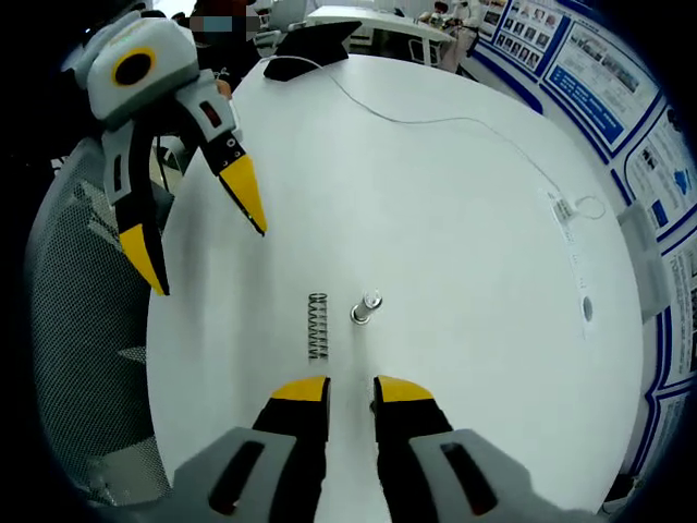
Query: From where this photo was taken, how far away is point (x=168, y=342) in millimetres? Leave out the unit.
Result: 158
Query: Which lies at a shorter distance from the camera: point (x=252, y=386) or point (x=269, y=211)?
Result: point (x=252, y=386)
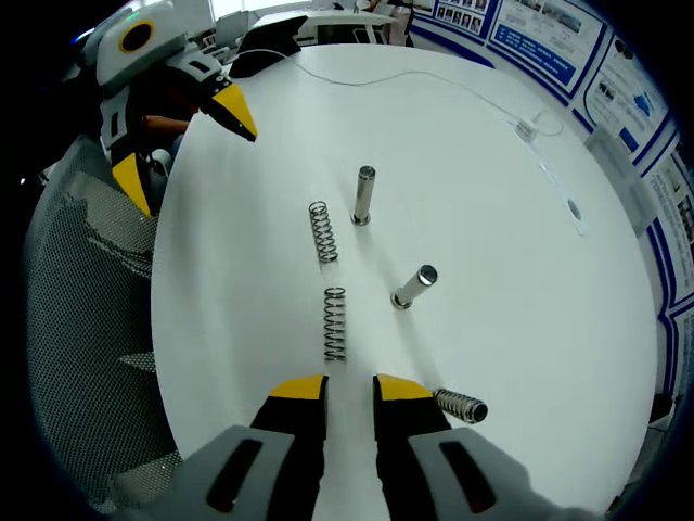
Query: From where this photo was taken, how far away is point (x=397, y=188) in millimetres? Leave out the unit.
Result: 210
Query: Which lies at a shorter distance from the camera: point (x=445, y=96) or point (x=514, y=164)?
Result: point (x=514, y=164)
